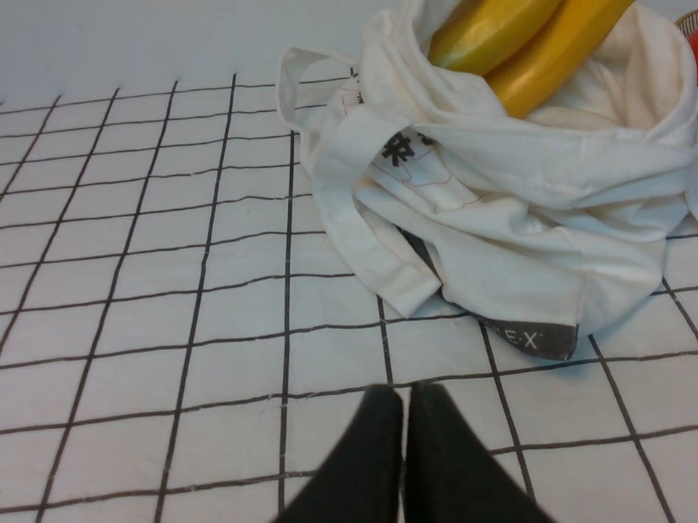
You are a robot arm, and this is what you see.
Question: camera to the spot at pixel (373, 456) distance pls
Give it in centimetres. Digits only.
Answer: 8.8

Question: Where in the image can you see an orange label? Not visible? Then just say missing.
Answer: missing

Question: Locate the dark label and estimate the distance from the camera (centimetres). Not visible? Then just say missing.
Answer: (530, 335), 27.5cm

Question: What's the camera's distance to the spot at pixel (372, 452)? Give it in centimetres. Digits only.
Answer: 8.9

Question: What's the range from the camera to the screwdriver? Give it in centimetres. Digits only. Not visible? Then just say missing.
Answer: missing

